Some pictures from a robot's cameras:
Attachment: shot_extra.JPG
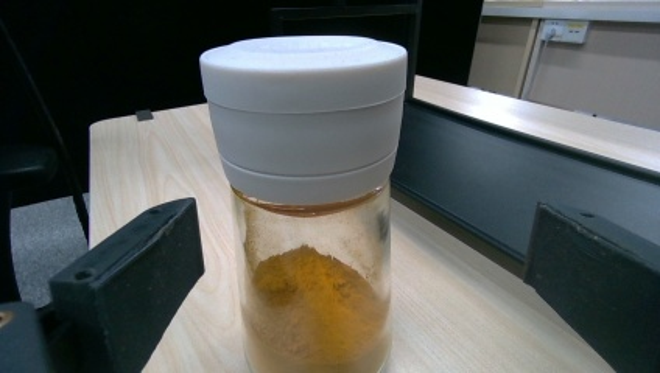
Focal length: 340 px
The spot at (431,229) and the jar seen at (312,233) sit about 7.4 inches from each other.
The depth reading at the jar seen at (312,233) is 4.2 inches.
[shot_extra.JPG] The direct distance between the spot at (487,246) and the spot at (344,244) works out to 6.7 inches.
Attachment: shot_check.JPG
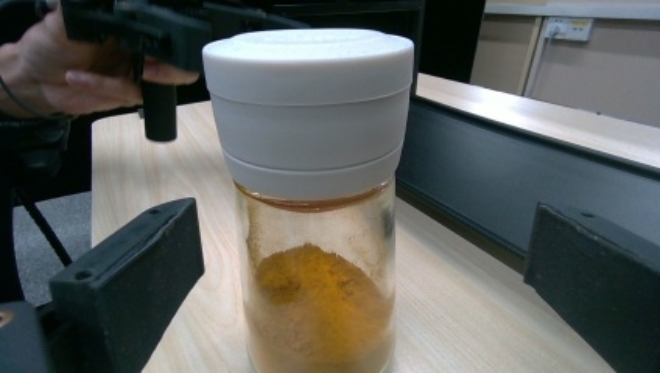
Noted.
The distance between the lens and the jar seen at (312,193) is 3.8 inches.
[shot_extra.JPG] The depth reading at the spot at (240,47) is 4.2 inches.
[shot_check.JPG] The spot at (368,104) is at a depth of 3.5 inches.
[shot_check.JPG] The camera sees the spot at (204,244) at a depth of 10.1 inches.
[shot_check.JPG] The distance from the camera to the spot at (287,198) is 3.9 inches.
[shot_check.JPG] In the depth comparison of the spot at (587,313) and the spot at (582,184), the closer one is the spot at (587,313).
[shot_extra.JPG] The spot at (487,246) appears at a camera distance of 9.5 inches.
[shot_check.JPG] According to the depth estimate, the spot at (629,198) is 10.9 inches from the camera.
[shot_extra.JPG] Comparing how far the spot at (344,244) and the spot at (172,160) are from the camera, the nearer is the spot at (344,244).
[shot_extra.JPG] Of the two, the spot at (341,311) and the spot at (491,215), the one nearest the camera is the spot at (341,311).
